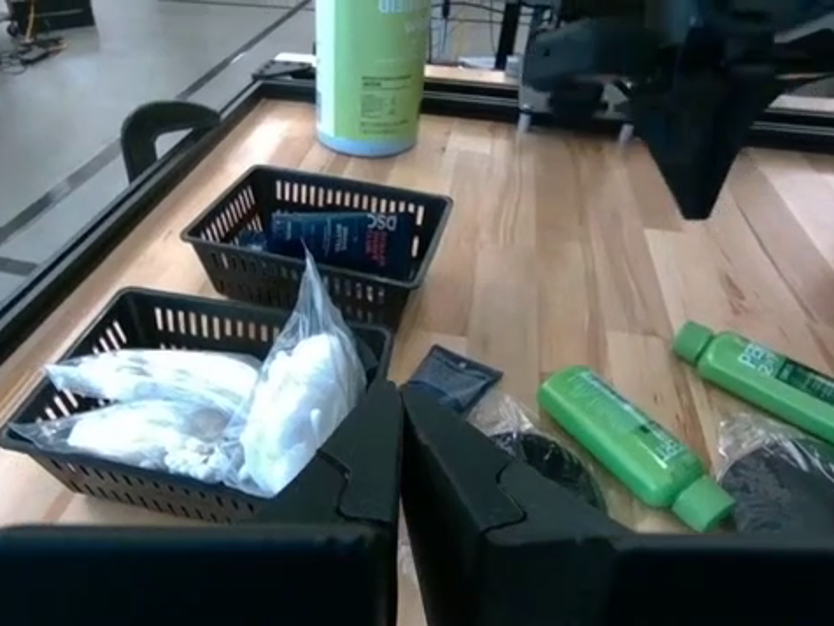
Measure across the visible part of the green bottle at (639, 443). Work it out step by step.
True size ≈ 3.3 cm
Edge pixels: (613, 472), (657, 424)
Size in the image = √((657 − 613)² + (472 − 424)²) = 65 px
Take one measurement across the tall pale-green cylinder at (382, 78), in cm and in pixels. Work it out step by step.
True size ≈ 10.1 cm
Edge pixels: (318, 78), (423, 78)
Size in the image = 423 − 318 = 105 px
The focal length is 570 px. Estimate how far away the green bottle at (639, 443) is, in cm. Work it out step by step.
Distance from the camera = focal length × true size ÷ size in the image = 570 × 3.3 ÷ 65 = 28.9 cm
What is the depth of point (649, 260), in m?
0.434
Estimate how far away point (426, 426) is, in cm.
8.4
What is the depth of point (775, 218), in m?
0.484
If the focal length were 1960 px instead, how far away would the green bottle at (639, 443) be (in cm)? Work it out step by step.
Distance from the camera = focal length × true size ÷ size in the image = 1960 × 3.3 ÷ 65 = 99.5 cm
